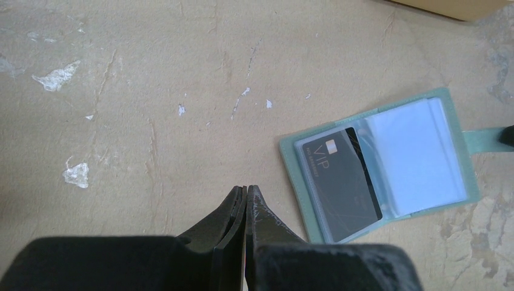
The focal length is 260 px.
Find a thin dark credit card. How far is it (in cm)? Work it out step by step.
Pixel: (337, 170)
Edges: (324, 136), (355, 232)
Apparent span = sqrt((355 - 324)^2 + (232 - 136)^2) = 101 px
True span: about 8.6 cm
Distance = focal length * true span / apparent span = 260 * 8.6 / 101 = 22.1 cm
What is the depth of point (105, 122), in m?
0.187
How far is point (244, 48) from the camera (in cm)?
21.8
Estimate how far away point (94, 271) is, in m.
0.030
